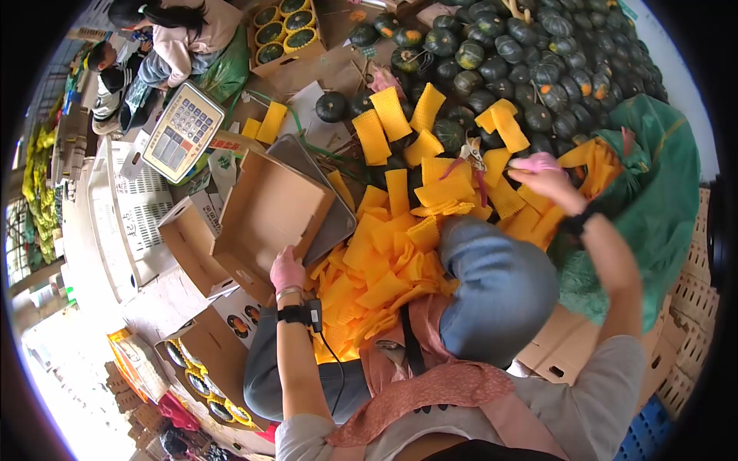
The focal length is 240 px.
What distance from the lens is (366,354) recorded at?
1.726ft

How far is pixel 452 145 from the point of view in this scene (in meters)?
0.53

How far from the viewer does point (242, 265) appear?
0.63 meters

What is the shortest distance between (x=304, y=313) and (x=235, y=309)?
344 mm

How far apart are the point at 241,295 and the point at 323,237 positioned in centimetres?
35.6

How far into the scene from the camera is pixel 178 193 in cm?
77.7

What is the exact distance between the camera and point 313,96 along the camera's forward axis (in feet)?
2.04

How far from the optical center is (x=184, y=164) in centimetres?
41.4

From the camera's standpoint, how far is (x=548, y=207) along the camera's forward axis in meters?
0.48

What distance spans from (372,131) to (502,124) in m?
0.35

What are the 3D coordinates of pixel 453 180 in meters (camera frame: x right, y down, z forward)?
(0.215, -0.128, 0.527)

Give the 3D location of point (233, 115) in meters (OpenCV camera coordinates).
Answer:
(-0.472, -0.425, 0.678)

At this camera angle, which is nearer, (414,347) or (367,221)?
(414,347)

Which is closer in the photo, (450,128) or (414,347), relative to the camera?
(414,347)

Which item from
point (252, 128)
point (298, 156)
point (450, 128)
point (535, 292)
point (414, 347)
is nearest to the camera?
point (535, 292)

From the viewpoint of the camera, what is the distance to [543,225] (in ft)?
1.65

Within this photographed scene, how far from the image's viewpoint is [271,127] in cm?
65.4

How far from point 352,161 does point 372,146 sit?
0.353 feet

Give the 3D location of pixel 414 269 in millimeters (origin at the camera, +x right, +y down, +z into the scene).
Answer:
(115, 83, 527)

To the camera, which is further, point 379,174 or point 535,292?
point 379,174

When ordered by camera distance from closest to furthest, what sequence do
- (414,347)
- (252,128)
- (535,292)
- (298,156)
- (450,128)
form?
(535,292), (414,347), (450,128), (298,156), (252,128)

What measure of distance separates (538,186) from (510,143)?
28.1cm

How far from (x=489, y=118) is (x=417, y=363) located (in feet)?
2.00
